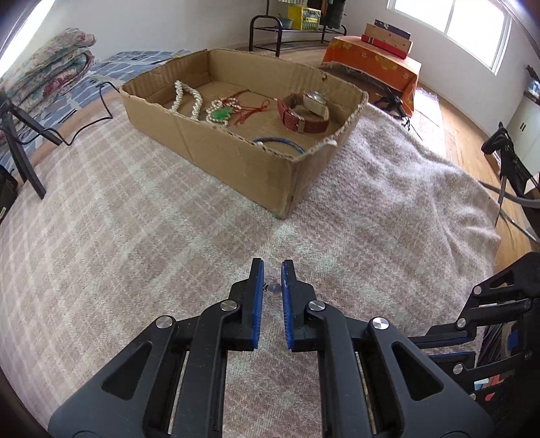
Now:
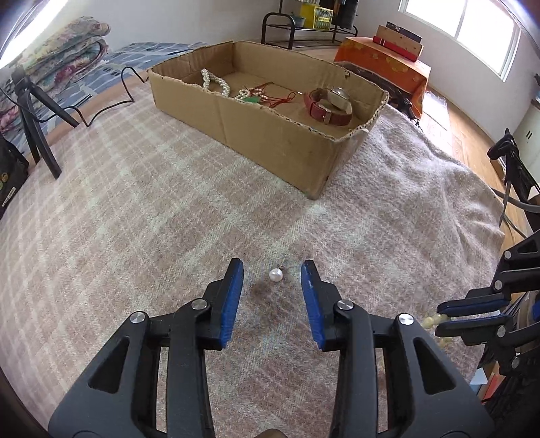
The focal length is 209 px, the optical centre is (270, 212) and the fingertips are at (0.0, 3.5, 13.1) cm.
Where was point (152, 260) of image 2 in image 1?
[123, 286]
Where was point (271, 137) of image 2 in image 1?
[230, 157]
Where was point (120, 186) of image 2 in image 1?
[94, 210]
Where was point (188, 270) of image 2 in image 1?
[155, 296]
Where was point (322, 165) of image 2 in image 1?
[284, 185]
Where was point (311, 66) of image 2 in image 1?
[287, 71]
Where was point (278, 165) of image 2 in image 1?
[242, 185]
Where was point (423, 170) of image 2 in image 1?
[409, 177]
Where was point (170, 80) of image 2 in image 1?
[136, 99]
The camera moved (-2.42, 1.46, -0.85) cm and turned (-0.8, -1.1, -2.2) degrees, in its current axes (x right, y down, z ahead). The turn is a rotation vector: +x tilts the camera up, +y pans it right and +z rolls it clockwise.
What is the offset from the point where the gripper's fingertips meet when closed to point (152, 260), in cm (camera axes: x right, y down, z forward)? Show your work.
In image 1: (123, 286)
Lens distortion: too large to triangulate
Depth by eye ≈ 13.1 cm
Right of the camera ≈ -8.6 cm
Down from the camera ≈ 3.5 cm
Offset = (right, down, depth) - fingertips = (-8.6, 3.5, 13.1) - (0.0, 3.5, 13.1) = (-8.6, 0.0, 0.0) cm
Between the fingers? no
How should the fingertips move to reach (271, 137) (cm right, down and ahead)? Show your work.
In image 1: (230, 157)
Lens distortion: small
Corrected for the turn = (230, 157) rotated by (0.8, 1.1, 2.2) degrees = (236, 153)
Disparity in x = 236 - 271 = -35 px
Pixels from centre = 236 - 270 = -34 px
Depth = (focal length × move right - pixels from centre × move ahead) / disparity = (209 × (-2.42) - (-34) × (-0.85)) / (-35) = (-505.78 - 28.9) / (-35) = -534.68 / (-35) = 15.3 cm
Right of the camera ≈ 0.1 cm
Down from the camera ≈ -5.8 cm
Offset = (right, down, depth) - fingertips = (0.1, -5.8, 15.3) - (0.0, 3.5, 13.1) = (0.1, -9.3, 2.2) cm
Between the fingers? no
